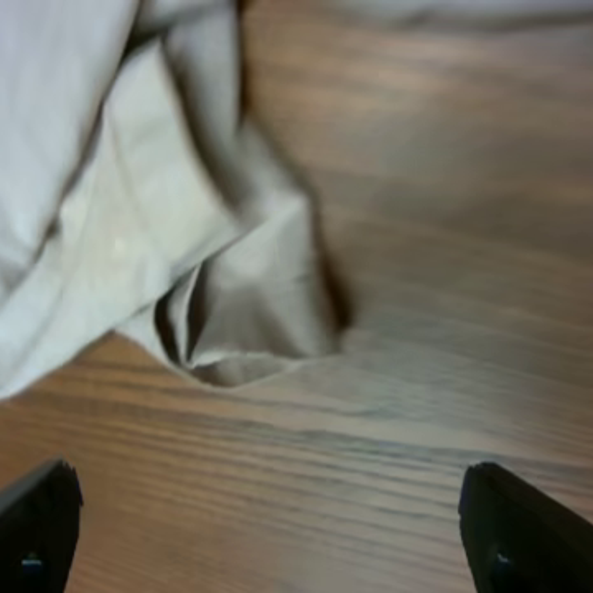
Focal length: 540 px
Are my fingertips within 30 cm of the cloth at (22, 191)?
1: Yes 2: No

1: Yes

